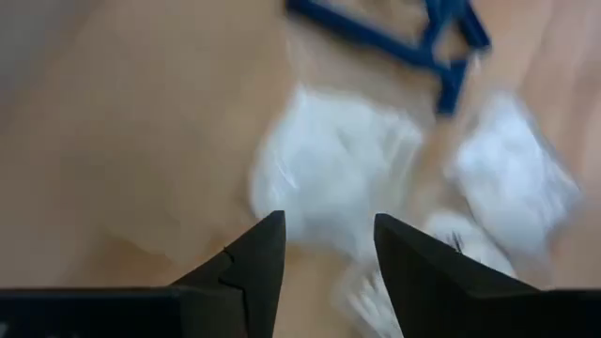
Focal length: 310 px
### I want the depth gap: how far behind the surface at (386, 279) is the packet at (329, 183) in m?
around 0.056 m

